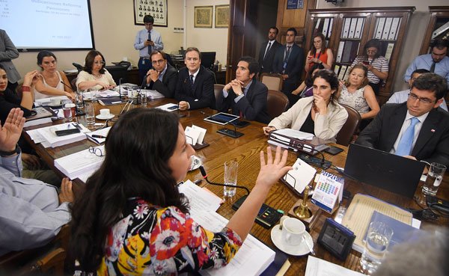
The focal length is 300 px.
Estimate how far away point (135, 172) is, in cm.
79.2
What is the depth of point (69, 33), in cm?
407.5
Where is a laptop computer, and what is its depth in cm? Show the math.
Pixel: (384, 170)
Edges: (346, 158), (418, 181)
Apparent span = sqrt((418 - 346)^2 + (181 - 158)^2) = 76 px
True span: about 30.1 cm
Depth = focal length * true span / apparent span = 300 * 30.1 / 76 = 118.8 cm
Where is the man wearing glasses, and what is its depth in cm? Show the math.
Pixel: (147, 46)
Edges: (141, 82), (150, 16)
Apparent span = sqrt((150 - 141)^2 + (82 - 16)^2) = 67 px
True span: about 104.6 cm
Depth = focal length * true span / apparent span = 300 * 104.6 / 67 = 468.4 cm
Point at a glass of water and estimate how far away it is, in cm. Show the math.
Pixel: (230, 177)
Edges: (229, 196), (232, 160)
Apparent span = sqrt((232 - 229)^2 + (196 - 160)^2) = 36 px
True span: about 14.5 cm
Depth = focal length * true span / apparent span = 300 * 14.5 / 36 = 120.8 cm
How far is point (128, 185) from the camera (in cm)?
78.5
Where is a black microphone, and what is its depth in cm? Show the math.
Pixel: (219, 184)
Edges: (200, 170), (248, 193)
Apparent span = sqrt((248 - 200)^2 + (193 - 170)^2) = 53 px
True span: about 21.8 cm
Depth = focal length * true span / apparent span = 300 * 21.8 / 53 = 123.4 cm
